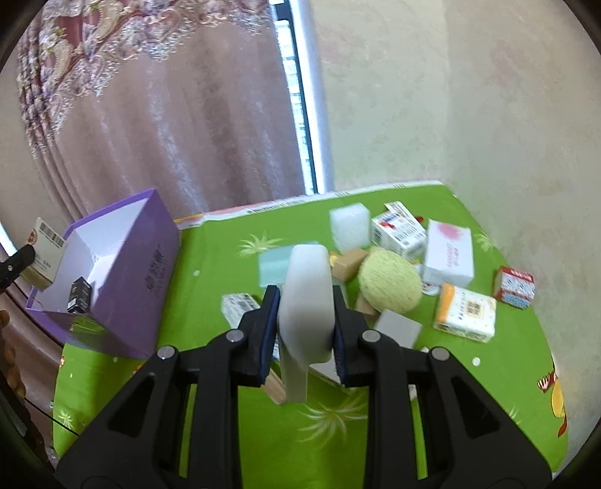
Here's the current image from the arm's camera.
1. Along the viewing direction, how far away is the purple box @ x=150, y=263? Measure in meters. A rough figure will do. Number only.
0.28
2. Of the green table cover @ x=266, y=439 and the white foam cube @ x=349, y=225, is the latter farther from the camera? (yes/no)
yes
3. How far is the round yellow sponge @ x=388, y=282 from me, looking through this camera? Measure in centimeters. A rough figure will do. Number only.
24
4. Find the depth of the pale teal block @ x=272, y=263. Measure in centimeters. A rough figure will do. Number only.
29
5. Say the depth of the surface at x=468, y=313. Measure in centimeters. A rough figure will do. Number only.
20
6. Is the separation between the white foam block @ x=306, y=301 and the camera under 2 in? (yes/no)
no
